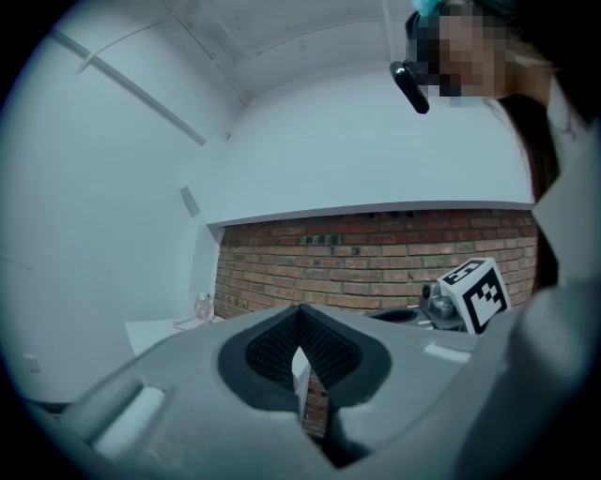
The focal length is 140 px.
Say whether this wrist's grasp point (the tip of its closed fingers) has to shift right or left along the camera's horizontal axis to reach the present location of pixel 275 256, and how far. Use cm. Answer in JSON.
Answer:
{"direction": "left", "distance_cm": 15.0}

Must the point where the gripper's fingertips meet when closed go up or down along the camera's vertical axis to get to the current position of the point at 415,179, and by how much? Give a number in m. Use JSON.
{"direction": "up", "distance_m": 0.303}

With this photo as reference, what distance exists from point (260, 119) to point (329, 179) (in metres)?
1.049

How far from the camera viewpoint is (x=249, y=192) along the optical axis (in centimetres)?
81.8

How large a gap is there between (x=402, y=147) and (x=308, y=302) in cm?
90.2

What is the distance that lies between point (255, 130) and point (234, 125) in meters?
0.520

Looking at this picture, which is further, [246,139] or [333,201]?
[246,139]

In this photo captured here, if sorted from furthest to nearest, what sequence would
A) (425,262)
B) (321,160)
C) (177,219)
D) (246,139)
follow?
(246,139), (177,219), (321,160), (425,262)

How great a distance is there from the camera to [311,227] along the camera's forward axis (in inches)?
30.30

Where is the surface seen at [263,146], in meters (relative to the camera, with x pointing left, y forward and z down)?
(0.263, 0.902, -0.654)

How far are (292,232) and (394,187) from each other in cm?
56.2

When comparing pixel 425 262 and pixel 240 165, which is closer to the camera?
pixel 425 262

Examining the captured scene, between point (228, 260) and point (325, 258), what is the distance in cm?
70.1

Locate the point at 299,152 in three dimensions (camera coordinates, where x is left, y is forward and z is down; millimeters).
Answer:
(6, 752, -496)

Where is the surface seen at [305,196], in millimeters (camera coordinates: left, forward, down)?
(-27, 658, -196)

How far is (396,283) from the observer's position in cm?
54.2

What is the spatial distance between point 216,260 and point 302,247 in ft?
2.363

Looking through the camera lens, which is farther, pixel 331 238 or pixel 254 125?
pixel 254 125

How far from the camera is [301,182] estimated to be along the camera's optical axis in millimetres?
687

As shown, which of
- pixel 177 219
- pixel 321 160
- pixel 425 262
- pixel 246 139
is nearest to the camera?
pixel 425 262

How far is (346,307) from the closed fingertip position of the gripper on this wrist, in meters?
0.596

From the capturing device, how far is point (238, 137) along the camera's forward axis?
111.5 cm

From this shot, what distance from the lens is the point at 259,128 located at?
3.303ft

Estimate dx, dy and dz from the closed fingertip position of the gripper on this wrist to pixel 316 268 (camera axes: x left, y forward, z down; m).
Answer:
(-0.077, 0.591, 0.103)

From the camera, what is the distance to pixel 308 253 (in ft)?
2.422

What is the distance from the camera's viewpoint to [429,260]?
0.505m

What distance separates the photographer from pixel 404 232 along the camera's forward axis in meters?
0.578
